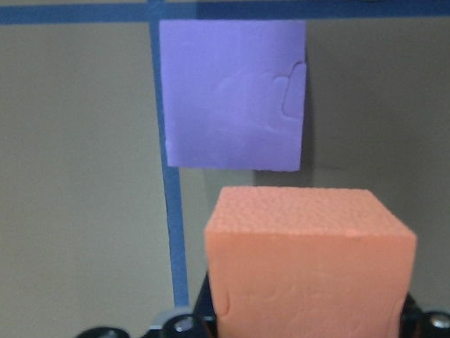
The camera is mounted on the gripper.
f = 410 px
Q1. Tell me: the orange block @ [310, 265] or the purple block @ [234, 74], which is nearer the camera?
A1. the orange block

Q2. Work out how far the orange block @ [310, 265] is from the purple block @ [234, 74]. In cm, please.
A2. 8.3 cm

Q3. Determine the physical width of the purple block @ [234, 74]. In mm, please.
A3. 56 mm

